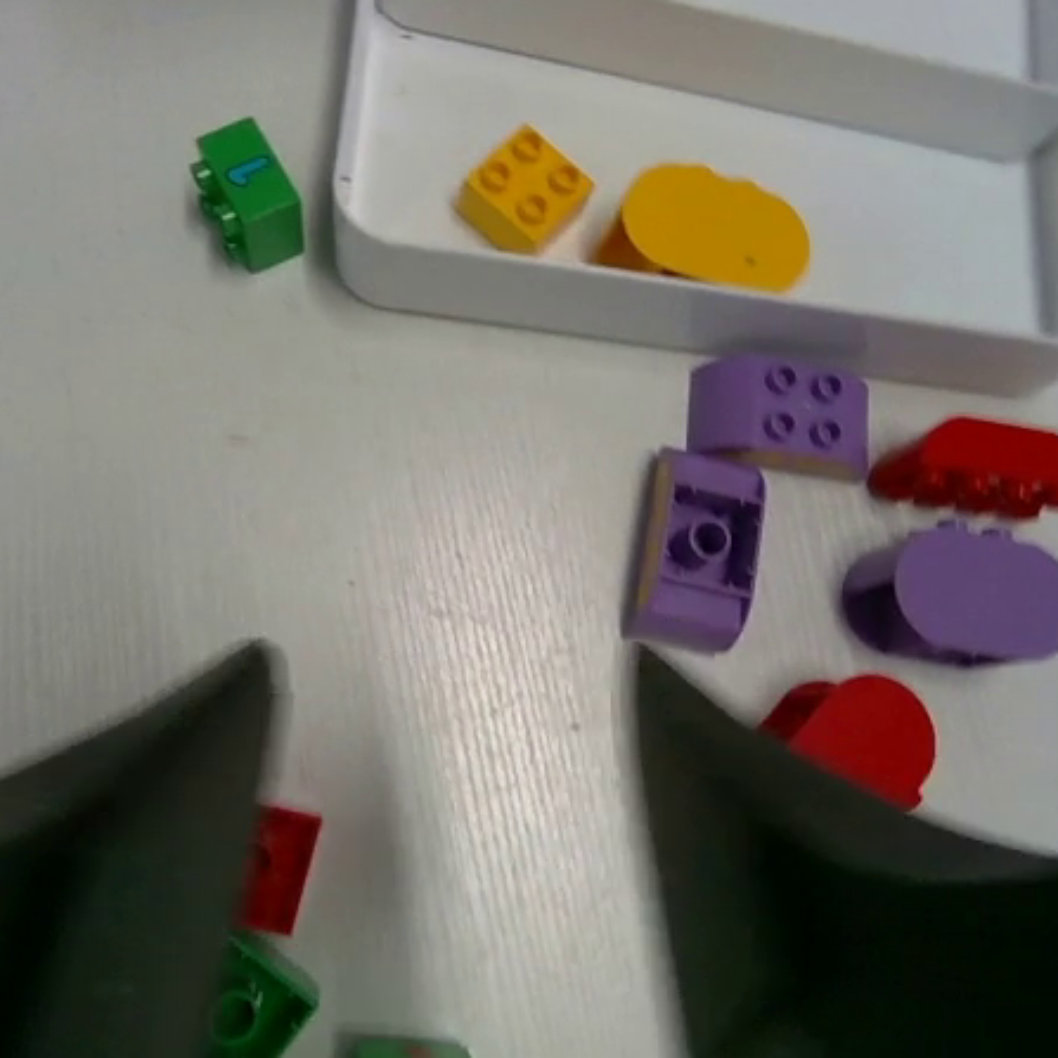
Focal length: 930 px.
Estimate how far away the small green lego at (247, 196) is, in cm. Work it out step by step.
True span ≈ 2.6 cm
Edge pixels: (210, 218), (286, 175)
Apparent span = √((286 − 210)² + (218 − 175)²) = 87 px
Distance = focal length × true span / apparent span = 930 × 2.6 / 87 = 27.8 cm
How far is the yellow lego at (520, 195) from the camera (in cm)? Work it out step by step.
True span ≈ 3.6 cm
Edge pixels: (483, 233), (561, 155)
Apparent span = √((561 − 483)² + (233 − 155)²) = 110 px
Distance = focal length × true span / apparent span = 930 × 3.6 / 110 = 30.4 cm
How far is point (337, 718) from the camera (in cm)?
27.9
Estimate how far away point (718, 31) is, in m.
0.31
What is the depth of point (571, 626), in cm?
29.6
